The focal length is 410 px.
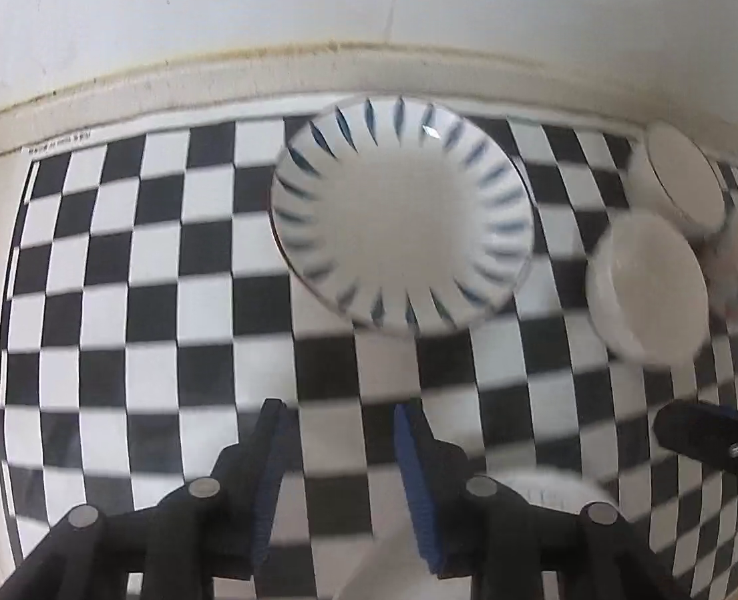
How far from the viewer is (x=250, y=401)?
0.797ft

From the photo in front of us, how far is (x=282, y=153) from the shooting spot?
0.271 meters

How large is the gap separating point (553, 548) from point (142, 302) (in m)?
0.272

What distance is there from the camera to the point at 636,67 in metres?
0.284

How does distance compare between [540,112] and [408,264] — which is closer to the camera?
[408,264]

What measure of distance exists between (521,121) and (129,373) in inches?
14.78

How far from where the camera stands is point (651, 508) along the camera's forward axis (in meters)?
0.249

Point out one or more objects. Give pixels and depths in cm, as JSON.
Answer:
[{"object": "black-and-white chequered mat", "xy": [173, 288], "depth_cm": 25.6}, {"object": "plain white bowl", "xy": [397, 598], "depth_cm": 19.5}]

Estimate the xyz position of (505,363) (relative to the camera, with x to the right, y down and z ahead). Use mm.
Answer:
(94, 43, 268)

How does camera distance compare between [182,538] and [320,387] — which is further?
[320,387]

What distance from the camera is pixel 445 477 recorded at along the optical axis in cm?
8.2

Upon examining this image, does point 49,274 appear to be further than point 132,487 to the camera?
Yes

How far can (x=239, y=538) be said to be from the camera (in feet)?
0.215

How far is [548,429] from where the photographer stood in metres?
0.258

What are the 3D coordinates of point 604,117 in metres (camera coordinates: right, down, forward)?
(0.248, -0.187, 0.345)

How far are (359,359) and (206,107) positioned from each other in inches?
9.45

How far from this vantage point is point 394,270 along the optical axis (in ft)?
0.905

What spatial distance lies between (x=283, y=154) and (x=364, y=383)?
6.53 inches
